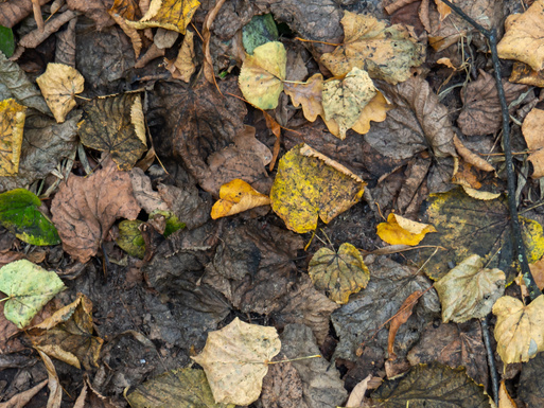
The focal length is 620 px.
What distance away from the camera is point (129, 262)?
2.14m

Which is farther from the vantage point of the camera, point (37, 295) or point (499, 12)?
point (499, 12)

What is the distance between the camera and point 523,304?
2.36 m

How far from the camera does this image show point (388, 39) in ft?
7.57

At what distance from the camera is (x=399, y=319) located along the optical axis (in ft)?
7.54

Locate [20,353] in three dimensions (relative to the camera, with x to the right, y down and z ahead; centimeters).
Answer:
(-87, 52, 204)

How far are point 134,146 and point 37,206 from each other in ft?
1.28

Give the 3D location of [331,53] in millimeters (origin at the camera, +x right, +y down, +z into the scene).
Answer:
(200, -530, 2284)

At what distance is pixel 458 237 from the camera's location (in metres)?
2.35

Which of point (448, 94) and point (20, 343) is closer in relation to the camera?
point (20, 343)

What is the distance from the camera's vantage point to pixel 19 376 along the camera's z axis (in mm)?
2051

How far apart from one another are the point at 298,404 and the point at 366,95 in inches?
43.4

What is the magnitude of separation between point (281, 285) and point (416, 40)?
99cm

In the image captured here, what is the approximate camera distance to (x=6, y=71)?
2080mm

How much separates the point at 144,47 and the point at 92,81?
0.71ft

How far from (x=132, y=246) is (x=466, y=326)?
1.24 m

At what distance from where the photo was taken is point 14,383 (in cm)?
205

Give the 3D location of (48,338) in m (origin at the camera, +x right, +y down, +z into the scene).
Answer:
(-0.76, 0.46, 2.03)

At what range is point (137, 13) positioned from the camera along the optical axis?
216 centimetres

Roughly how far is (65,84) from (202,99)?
0.48 meters
